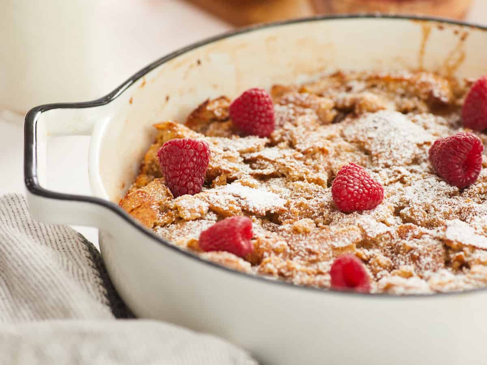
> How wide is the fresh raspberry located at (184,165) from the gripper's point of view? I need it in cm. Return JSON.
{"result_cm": 2.0}
